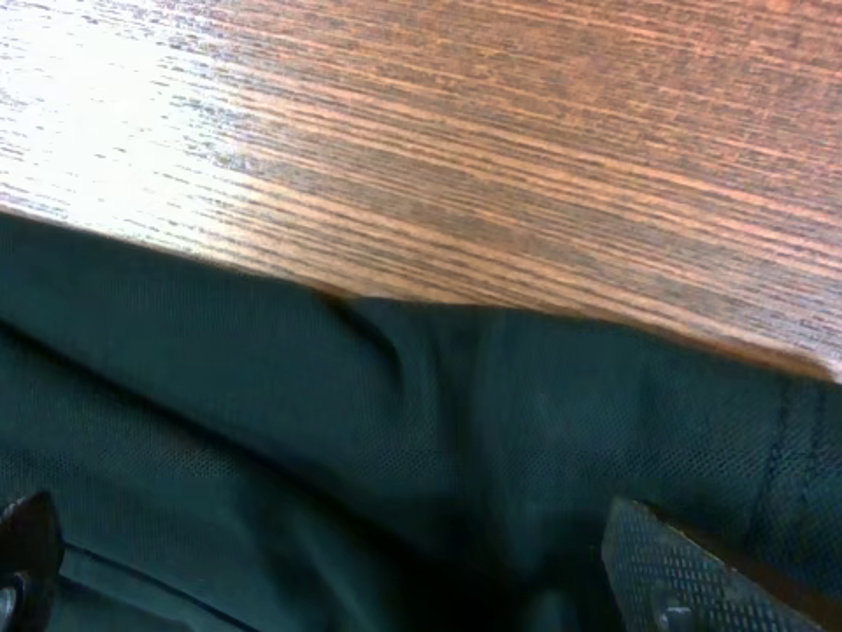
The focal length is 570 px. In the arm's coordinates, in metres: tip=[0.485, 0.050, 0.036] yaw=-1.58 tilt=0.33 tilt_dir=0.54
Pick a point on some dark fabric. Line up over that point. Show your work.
Dark fabric: pixel (325, 464)
Where the gripper would land: (376, 436)
Offset right in the image ~ -0.013 m
Offset up in the image ~ -0.009 m
Image right, in the arm's axes = (cos(yaw), sin(yaw)) = (cos(-1.58), sin(-1.58)) = (-0.009, -1.000)
Image up, in the arm's axes = (-sin(yaw), cos(yaw)) = (1.000, -0.009)
Move = offset right * image right + offset up * image up = -0.013 * (-0.009, -1.000) + (-0.009) * (1.000, -0.009) = (-0.009, 0.013) m
Goal = tip + move = (0.485, 0.050) + (-0.009, 0.013) = (0.476, 0.063) m
Length of the move = sqrt((-0.009)**2 + 0.013**2) = 0.016 m
Already lined up (within 0.02 m)? 0.016 < 0.02, so yes
